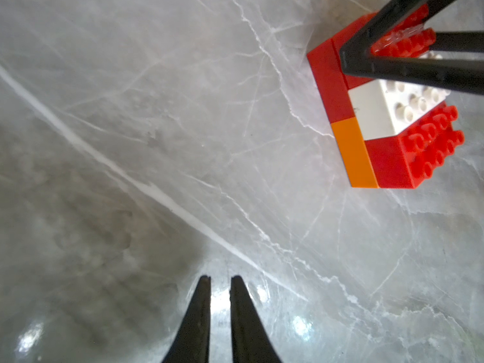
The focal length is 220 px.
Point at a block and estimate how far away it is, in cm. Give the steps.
Position in the image: (346, 130)
Endpoints: (343, 120), (365, 187)
Size in the image = √((365 - 343)² + (187 - 120)²) = 71 px
True size ≈ 4.7 cm
Distance = focal length × true size / size in the image = 220 × 4.7 / 71 = 14.6 cm
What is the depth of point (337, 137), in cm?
15.5
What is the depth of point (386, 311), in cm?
17.0
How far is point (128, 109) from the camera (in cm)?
10.4
